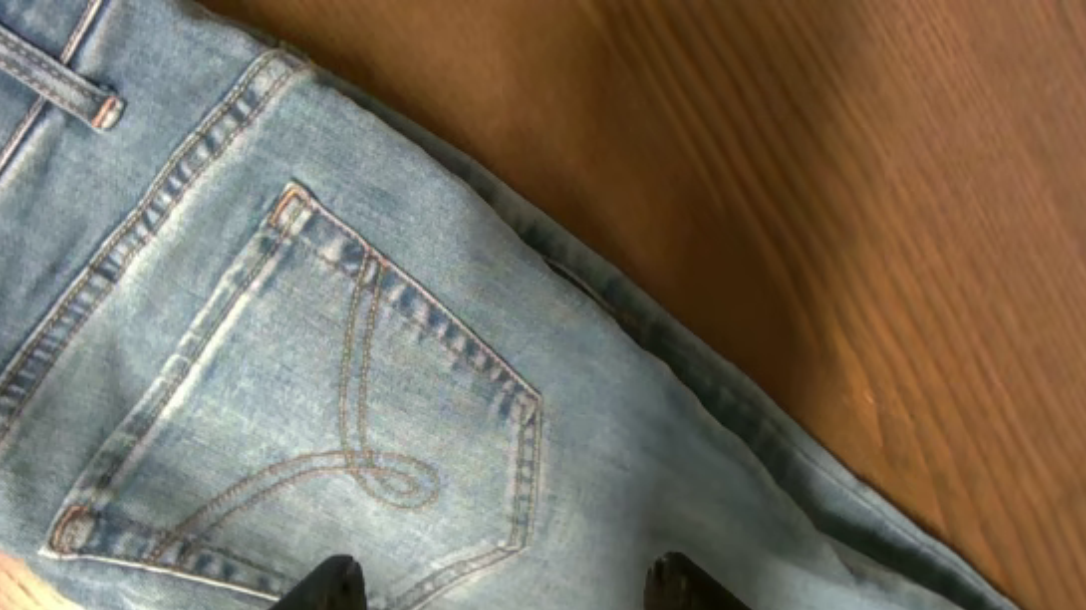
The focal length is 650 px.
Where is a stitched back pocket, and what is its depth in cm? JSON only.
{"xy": [327, 435], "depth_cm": 22.8}
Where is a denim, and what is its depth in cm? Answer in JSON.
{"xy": [252, 351], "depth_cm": 21.4}
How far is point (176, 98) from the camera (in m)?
0.194
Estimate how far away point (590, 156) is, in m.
0.263
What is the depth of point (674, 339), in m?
0.270
